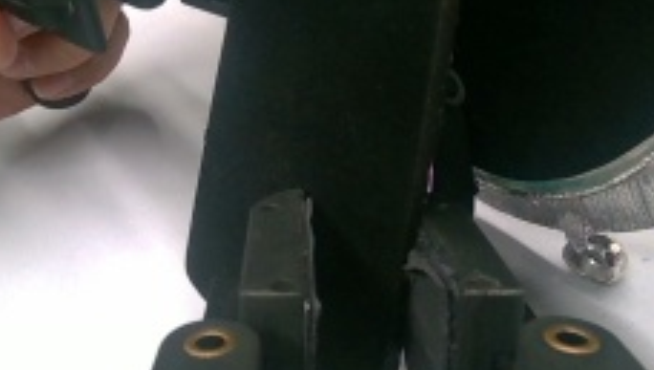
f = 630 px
### Give the 3D distance separating the flat black stand leg at 339,147 and the small metal screw at 595,250. Use a full sentence.
The estimated distance from the small metal screw at 595,250 to the flat black stand leg at 339,147 is 80 millimeters.

### does the flat black stand leg at 339,147 sit closer to the lens than the small metal screw at 595,250 does
yep

### distance from point 159,93 to point 362,139? Use a full sentence.
The actual distance between point 159,93 and point 362,139 is close to 174 millimeters.

